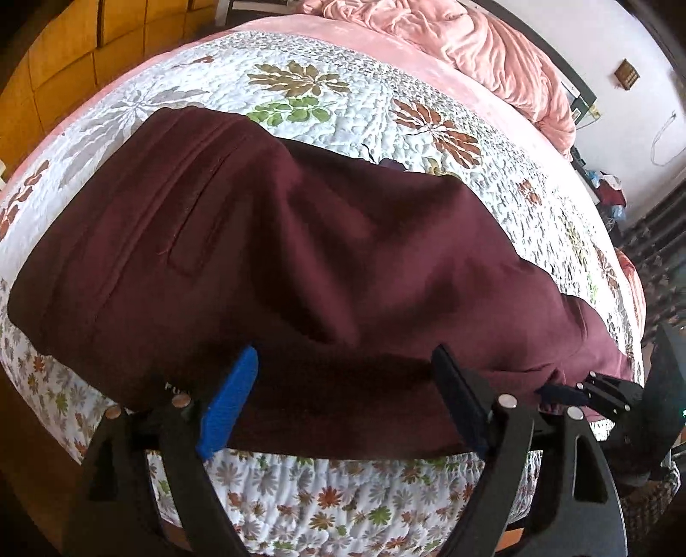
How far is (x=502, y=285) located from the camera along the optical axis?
189 mm

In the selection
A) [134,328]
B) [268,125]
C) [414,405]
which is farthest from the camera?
[268,125]

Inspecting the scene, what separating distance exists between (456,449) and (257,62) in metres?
0.494

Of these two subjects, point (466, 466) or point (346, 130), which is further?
point (346, 130)

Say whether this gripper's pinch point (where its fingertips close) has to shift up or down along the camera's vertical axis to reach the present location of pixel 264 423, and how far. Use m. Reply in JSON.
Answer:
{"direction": "down", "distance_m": 0.034}

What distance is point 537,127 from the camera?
98.7 cm

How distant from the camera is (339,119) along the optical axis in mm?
246

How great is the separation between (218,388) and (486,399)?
0.093 meters

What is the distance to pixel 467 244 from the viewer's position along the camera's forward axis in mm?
190

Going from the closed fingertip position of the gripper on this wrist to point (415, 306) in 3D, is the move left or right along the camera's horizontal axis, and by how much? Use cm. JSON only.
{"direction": "right", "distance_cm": 4.3}

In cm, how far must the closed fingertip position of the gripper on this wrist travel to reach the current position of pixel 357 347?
0.8

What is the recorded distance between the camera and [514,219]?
29.2 cm

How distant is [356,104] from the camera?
0.901ft

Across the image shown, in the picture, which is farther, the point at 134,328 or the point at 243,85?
the point at 243,85

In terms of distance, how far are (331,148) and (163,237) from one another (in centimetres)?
16.4

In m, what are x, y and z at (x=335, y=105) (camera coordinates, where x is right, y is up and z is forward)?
(-0.011, 0.206, 0.259)

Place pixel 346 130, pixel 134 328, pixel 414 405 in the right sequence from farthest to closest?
pixel 346 130
pixel 414 405
pixel 134 328

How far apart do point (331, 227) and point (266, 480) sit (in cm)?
14.6

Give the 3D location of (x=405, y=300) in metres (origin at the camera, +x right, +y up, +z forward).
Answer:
(0.036, -0.011, 0.153)

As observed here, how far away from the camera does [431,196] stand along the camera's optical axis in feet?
0.619

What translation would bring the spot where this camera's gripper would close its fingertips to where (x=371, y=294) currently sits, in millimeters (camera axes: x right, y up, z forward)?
(15, 28, 15)

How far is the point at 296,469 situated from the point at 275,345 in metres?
0.069

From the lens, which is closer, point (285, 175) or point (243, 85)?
point (285, 175)

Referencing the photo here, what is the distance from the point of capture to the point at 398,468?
0.125 metres

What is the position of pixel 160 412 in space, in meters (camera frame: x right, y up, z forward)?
(-0.059, -0.042, 0.061)

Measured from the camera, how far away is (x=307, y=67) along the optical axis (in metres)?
0.297

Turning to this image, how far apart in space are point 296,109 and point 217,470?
0.311 metres
